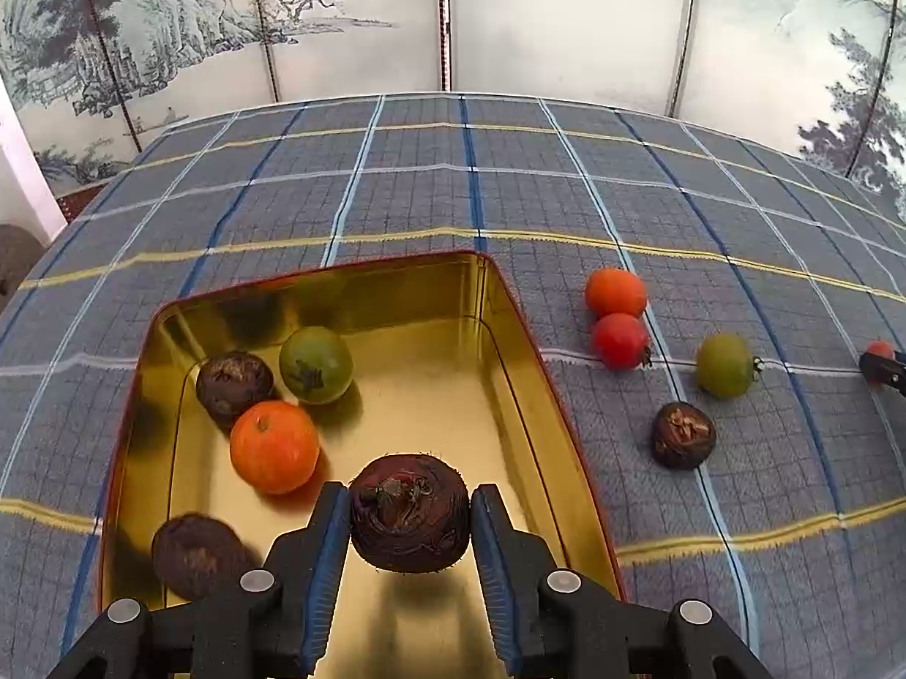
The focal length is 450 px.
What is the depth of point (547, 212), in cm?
31.9
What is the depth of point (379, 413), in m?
0.22
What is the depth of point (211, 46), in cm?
84.0
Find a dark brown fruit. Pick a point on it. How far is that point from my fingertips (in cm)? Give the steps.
Where the fingertips would meet: at (406, 495), depth ≈ 13.1 cm
Dark brown fruit: at (411, 502), depth ≈ 11.1 cm
Ahead = object depth − fingertip depth = 11.1 − 13.1 = -2.0 cm
Right of the fingertips ≈ 0.1 cm
Down from the fingertips ≈ -0.3 cm
Straight-line distance = √(ahead² + right² + down²) = √((-2.0)² + 0.1² + (-0.3)²) = 2.0 cm
